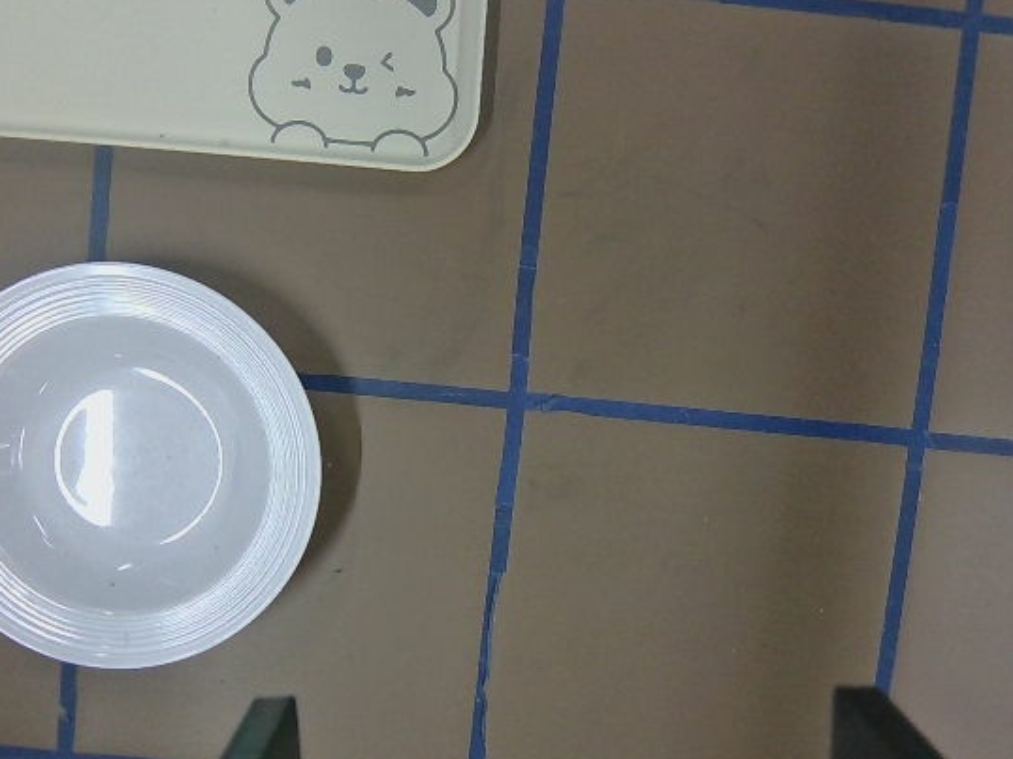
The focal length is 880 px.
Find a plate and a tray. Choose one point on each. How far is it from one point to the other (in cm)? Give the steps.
Plate: pixel (117, 462), depth: about 50.3 cm
Tray: pixel (117, 40), depth: about 48.5 cm
Gap across the image: about 23.6 cm
Depth gap = 50.3 - 48.5 = 1.8 cm
Distance = sqrt(gap across the image^2 + depth gap^2) = sqrt(23.6^2 + 1.8^2) = 23.7 cm
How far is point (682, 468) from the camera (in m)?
0.516
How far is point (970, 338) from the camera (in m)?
0.512
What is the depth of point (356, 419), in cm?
51.0
